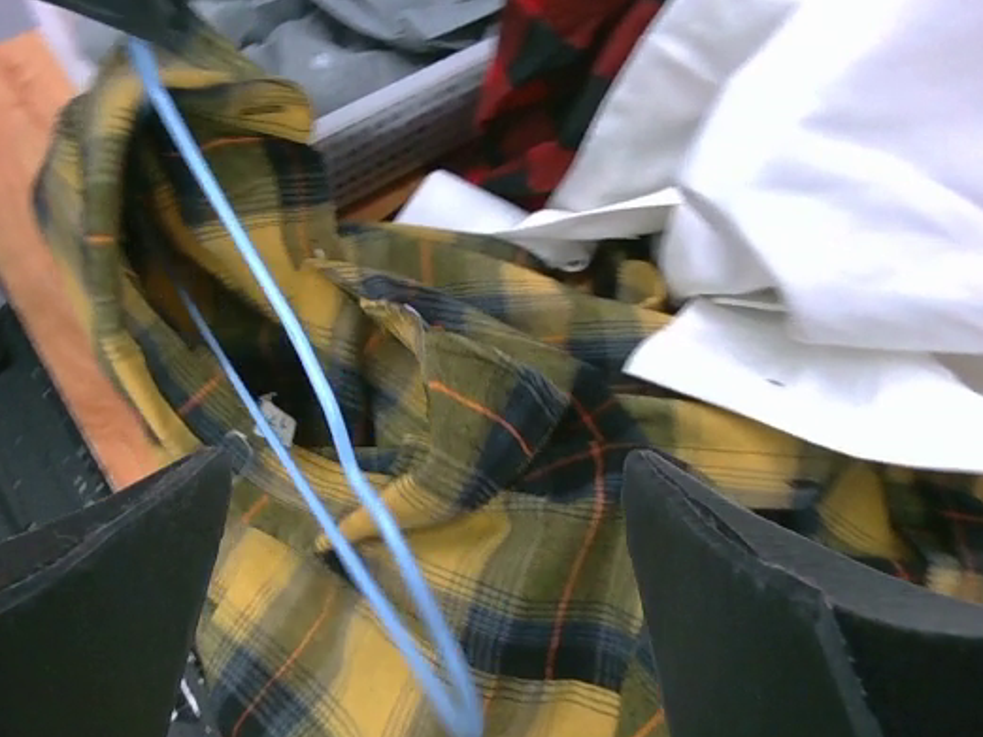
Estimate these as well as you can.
(1) Right or left — which way should the gripper go to line up with the plaid shirt at pixel (495, 415)?
Solution: right
(2) which way must the white tag at pixel (282, 415) travel sideways to end up centred in the photo?
Solution: right
(3) Determine whether a 20 centimetres forward translation of the gripper moves the fingertips beyond the point level with the white tag at pixel (282, 415). Reply YES or NO.
Solution: YES
(4) would the gripper's fingertips end up short of the plaid shirt at pixel (495, 415) after going 4.2 centimetres forward? Reply YES or NO.
Solution: YES
